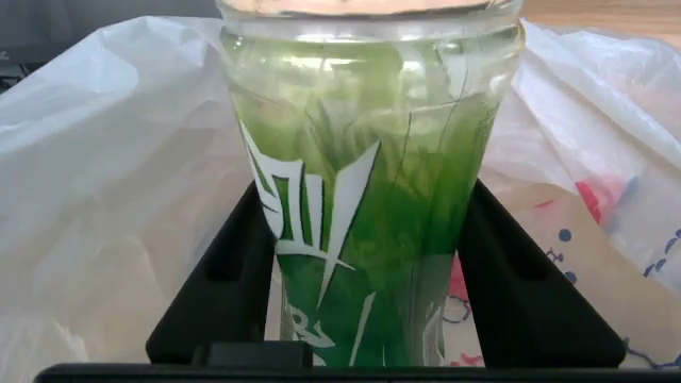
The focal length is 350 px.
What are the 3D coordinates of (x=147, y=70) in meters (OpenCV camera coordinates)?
(-0.054, -0.034, 0.099)

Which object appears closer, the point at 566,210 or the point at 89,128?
the point at 89,128

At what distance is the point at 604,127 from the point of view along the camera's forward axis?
0.159m

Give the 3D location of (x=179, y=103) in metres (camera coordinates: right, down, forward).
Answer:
(-0.051, -0.028, 0.112)

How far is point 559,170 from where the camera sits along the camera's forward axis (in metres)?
0.179

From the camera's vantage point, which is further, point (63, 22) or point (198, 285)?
point (63, 22)

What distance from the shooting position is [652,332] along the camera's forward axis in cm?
15.7

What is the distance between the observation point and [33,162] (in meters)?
0.089

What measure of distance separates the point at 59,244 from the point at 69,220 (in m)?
0.010

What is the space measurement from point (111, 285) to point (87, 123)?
0.084 m

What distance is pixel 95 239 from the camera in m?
0.138

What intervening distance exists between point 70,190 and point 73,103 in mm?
35

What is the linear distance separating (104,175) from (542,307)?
0.431 feet

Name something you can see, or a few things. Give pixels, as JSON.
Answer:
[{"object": "bottle", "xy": [366, 160]}]

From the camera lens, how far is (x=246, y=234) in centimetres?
9.4

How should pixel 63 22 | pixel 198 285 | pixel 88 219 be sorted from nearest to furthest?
1. pixel 198 285
2. pixel 88 219
3. pixel 63 22

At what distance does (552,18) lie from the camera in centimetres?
32.5

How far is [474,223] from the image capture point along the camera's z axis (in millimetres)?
97
